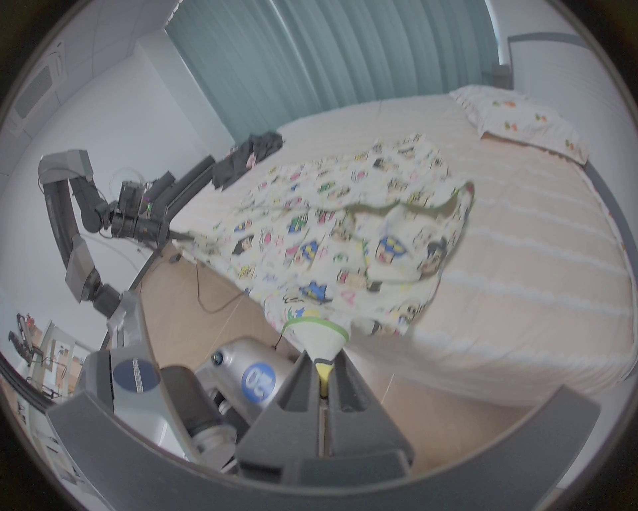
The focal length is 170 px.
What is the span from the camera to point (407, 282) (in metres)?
0.196

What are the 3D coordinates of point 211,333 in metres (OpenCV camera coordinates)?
(-0.602, 0.430, 0.818)

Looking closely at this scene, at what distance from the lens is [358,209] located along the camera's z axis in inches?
11.76

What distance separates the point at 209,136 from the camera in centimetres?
199.6

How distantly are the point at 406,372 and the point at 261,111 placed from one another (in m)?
2.609

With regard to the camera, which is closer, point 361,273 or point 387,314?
point 387,314

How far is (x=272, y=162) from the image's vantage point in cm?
72.3

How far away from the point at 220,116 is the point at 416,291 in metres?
3.150

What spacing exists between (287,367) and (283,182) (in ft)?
1.702

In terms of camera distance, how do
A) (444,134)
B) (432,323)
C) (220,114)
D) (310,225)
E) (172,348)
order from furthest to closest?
(220,114)
(172,348)
(444,134)
(310,225)
(432,323)

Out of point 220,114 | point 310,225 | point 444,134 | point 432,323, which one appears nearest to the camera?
point 432,323

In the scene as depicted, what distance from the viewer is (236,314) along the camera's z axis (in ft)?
2.753

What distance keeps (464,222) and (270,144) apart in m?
0.983

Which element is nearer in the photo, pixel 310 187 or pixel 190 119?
pixel 310 187

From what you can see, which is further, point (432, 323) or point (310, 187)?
point (310, 187)

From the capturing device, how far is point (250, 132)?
2.022 m

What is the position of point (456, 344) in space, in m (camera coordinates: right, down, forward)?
(0.153, 0.098, 0.146)

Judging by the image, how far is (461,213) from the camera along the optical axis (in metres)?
0.193

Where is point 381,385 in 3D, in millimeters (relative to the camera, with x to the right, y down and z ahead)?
(195, 401, 439)

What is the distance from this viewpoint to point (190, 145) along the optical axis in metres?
1.881

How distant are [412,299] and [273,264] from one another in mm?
236

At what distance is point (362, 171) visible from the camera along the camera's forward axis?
1.231 feet

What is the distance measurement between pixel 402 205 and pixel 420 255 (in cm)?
10.9
